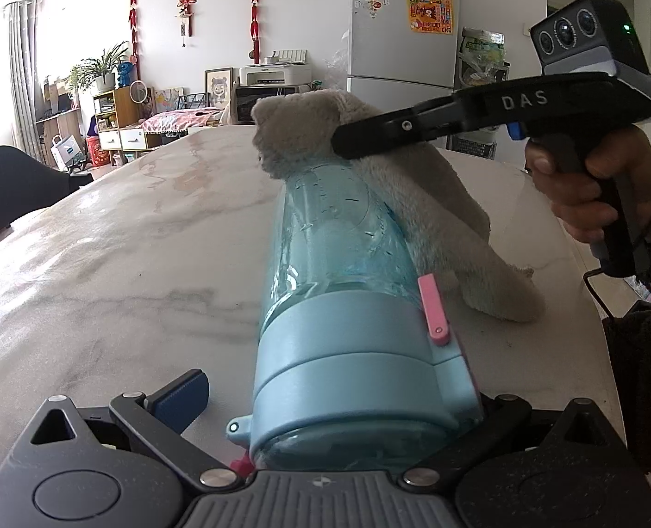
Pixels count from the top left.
depth reading for the surface at (200,38) (millimetres) ... 2141
the surface at (395,448) or the surface at (372,169) farther away ... surface at (372,169)
the surface at (542,331) distance from viewpoint (millimetres) ... 213
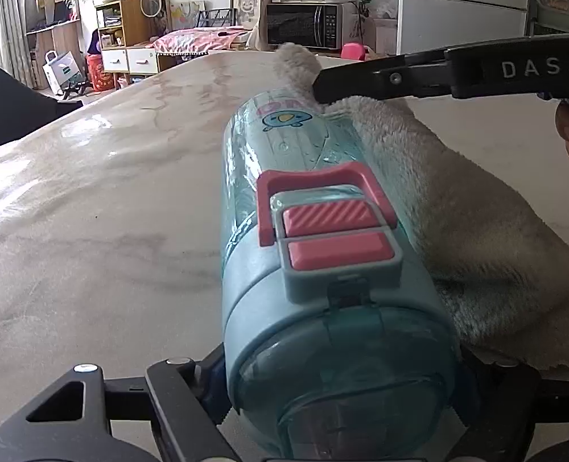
depth reading for the surface at (489,90) (millimetres) ... 123
the surface at (132,19) or the surface at (60,252) farther away ... surface at (132,19)
the surface at (143,156) distance from viewpoint (millimetres) ... 410
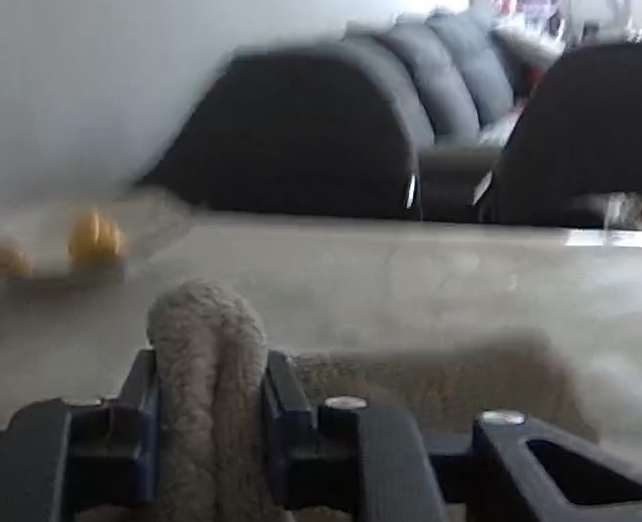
depth reading for the surface at (509,79) (millimetres) ... 3024
the surface at (266,114) or the surface at (482,505) farther away ... surface at (266,114)
the surface at (541,476) distance from viewpoint (millimetres) ... 76
